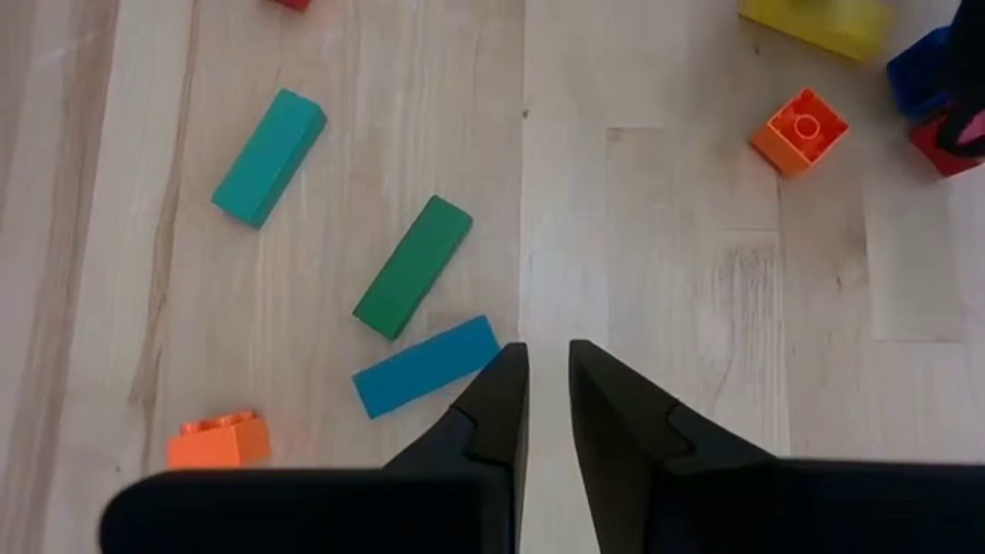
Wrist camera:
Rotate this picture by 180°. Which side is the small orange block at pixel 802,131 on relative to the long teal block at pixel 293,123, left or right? left
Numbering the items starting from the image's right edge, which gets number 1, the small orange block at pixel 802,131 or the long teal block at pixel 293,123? the small orange block
